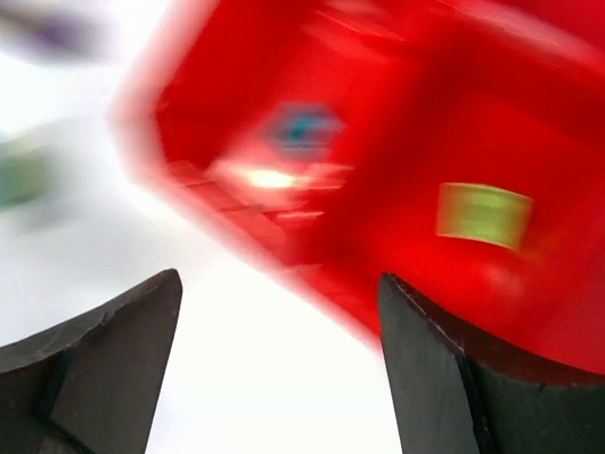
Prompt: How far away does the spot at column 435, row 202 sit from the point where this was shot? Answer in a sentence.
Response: The distance between the lens and the spot at column 435, row 202 is 11.8 inches.

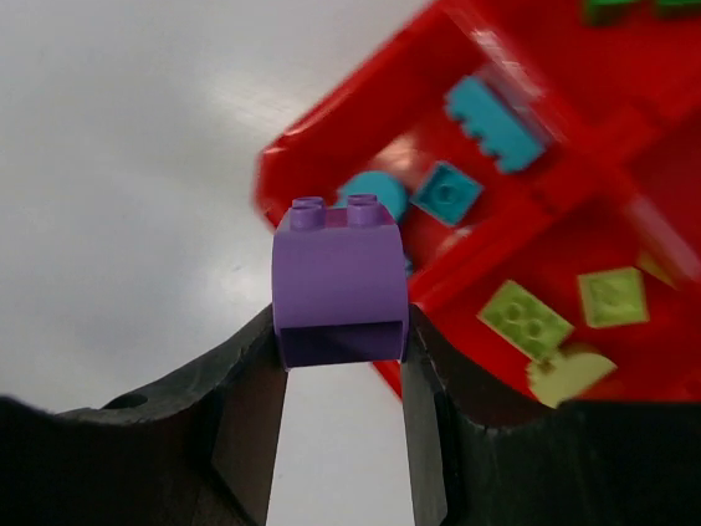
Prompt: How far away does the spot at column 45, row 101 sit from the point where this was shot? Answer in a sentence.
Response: The distance between the lens and the spot at column 45, row 101 is 16.4 inches.

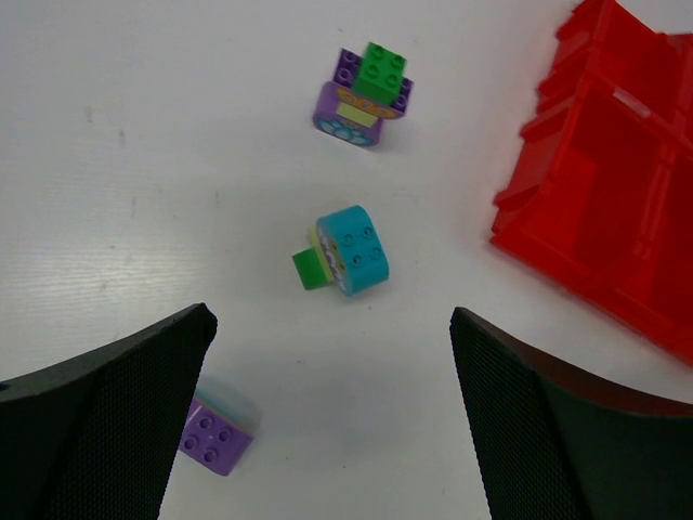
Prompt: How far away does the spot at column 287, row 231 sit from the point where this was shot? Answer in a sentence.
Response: The distance between the lens and the spot at column 287, row 231 is 14.4 inches.

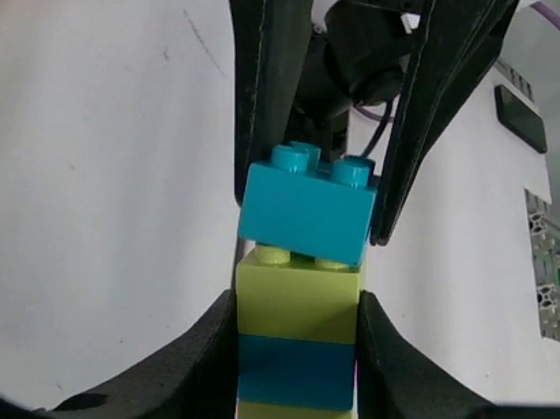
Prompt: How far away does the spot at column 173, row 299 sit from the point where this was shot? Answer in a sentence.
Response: The distance between the lens and the spot at column 173, row 299 is 15.4 inches.

